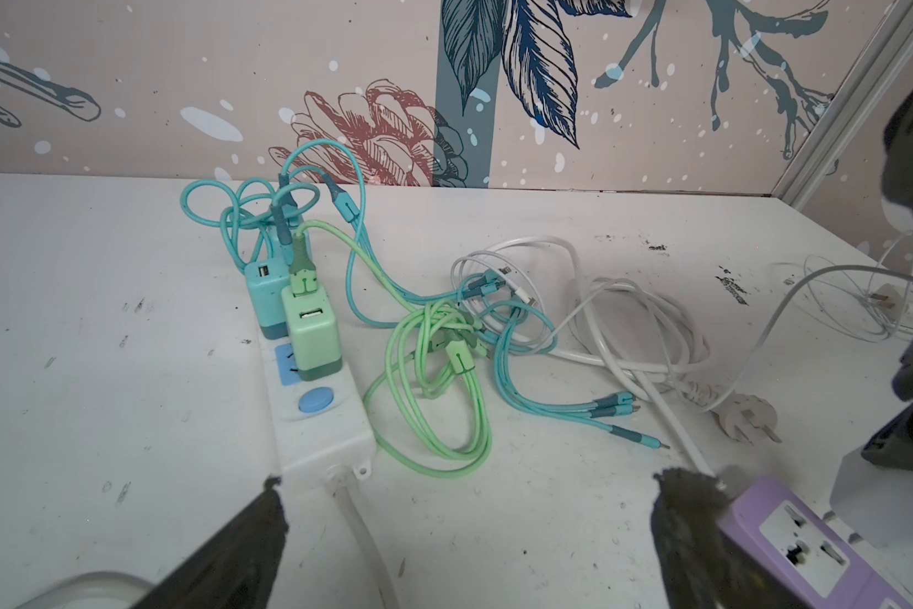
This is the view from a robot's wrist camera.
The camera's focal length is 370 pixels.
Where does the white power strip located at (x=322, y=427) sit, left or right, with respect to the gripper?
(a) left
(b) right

a

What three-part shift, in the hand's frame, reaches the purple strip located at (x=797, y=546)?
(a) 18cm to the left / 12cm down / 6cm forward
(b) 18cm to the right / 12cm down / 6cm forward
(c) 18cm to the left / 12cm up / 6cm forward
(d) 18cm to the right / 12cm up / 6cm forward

b

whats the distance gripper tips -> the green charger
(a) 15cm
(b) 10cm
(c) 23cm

a

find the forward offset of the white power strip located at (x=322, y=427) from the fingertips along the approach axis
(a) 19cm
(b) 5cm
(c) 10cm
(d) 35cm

c

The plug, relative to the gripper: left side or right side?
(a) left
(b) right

b

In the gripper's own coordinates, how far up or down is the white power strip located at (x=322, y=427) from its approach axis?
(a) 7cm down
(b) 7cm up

a

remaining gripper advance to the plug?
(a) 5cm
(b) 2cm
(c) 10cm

a

